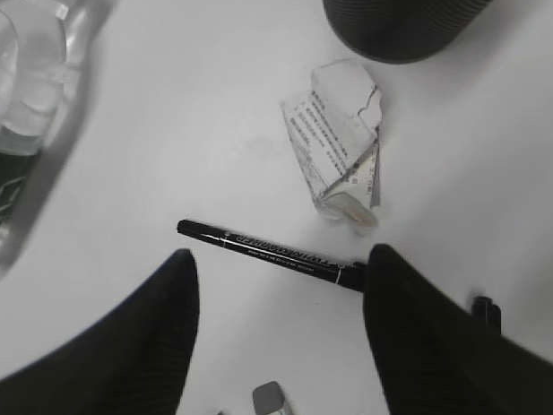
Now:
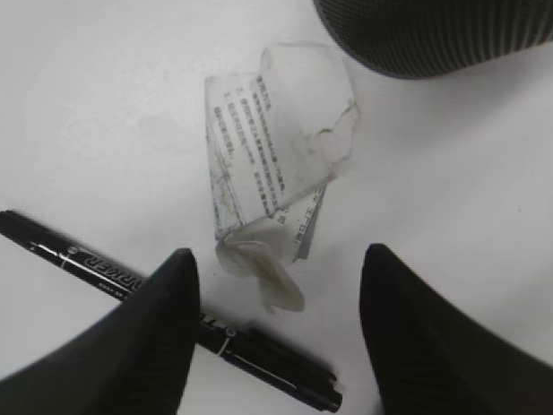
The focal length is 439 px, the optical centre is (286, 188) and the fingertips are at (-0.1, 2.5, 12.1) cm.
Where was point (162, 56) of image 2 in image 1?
[250, 99]
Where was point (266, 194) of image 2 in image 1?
[337, 163]
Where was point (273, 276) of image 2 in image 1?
[358, 219]
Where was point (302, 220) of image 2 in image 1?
[368, 177]
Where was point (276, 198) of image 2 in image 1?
[344, 163]
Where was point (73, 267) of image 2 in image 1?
[230, 244]
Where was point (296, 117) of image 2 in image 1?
[341, 108]
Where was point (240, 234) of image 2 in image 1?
[328, 194]
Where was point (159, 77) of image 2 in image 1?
[251, 112]
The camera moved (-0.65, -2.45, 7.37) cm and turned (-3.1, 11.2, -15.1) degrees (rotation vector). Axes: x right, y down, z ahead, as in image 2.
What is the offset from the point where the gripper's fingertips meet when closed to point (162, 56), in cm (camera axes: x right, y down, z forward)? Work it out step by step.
Match in image 1: (250, 99)
Lens distortion: small
Without the rotation = (250, 99) rotated by (3.1, -11.2, 15.1) degrees = (190, 53)
Parallax in x = 190 - 162 = 28 px
Pixels from centre = 190 - 286 = -96 px
Depth = (focal length · move right - pixels from centre · move ahead) / parallax = (439 · (-0.65) - (-96) · 7.37) / 28 = (-285.35 - (-707.52)) / 28 = 422.17 / 28 = 15.1 cm
Right of the camera = (x - centre x) · depth / focal length = (162 - 286) · 15.1 / 439 = -4.3 cm
Down from the camera = (y - centre y) · depth / focal length = (56 - 188) · 15.1 / 439 = -4.5 cm
Offset = (right, down, depth) - fingertips = (-4.3, -4.5, 15.1) - (-0.1, 2.5, 12.1) = (-4.2, -7.0, 3.0) cm
Between the fingers? no
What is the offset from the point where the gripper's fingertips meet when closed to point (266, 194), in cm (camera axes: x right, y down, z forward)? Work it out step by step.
Match in image 1: (337, 163)
Lens distortion: small
Without the rotation = (337, 163) rotated by (3.1, -11.2, 15.1) degrees = (260, 142)
Parallax in y = 142 - 194 = -52 px
Pixels from centre = 142 - 188 = -46 px
Depth = (focal length · move down - pixels from centre · move ahead) / parallax = (439 · (-2.45) - (-46) · 7.37) / (-52) = (-1075.55 - (-339.02)) / (-52) = -736.53 / (-52) = 14.2 cm
Right of the camera = (x - centre x) · depth / focal length = (266 - 286) · 14.2 / 439 = -0.6 cm
Down from the camera = (y - centre y) · depth / focal length = (194 - 188) · 14.2 / 439 = 0.2 cm
Offset = (right, down, depth) - fingertips = (-0.6, 0.2, 14.2) - (-0.1, 2.5, 12.1) = (-0.5, -2.3, 2.1) cm
Between the fingers? no
